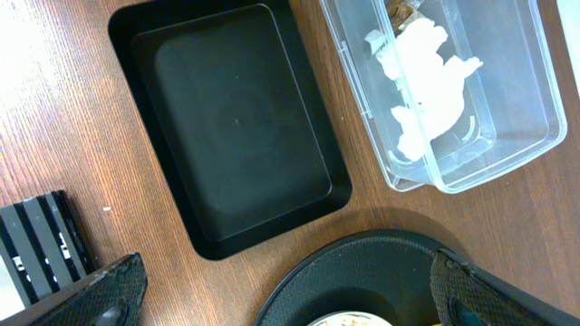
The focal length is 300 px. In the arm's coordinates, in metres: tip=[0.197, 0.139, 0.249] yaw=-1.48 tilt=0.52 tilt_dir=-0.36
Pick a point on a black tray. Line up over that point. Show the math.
Black tray: pixel (212, 53)
Where the gripper would land: (236, 192)
Offset right in the picture: about -0.031 m
Offset up in the picture: about 0.160 m
Picture right, in the arm's axes = (cos(yaw), sin(yaw)) = (cos(-1.48), sin(-1.48)) = (0.091, -0.996)
Picture up, in the arm's axes = (-sin(yaw), cos(yaw)) = (0.996, 0.091)
Move = offset right * picture right + offset up * picture up = -0.031 * (0.091, -0.996) + 0.160 * (0.996, 0.091) = (0.157, 0.045) m
New position = tip + move = (0.197, 0.139) + (0.157, 0.045) = (0.354, 0.184) m
Distance to move = sqrt(0.157^2 + 0.045^2) = 0.163 m
Lined up already (within 0.02 m)? 0.163 >= 0.02, so no
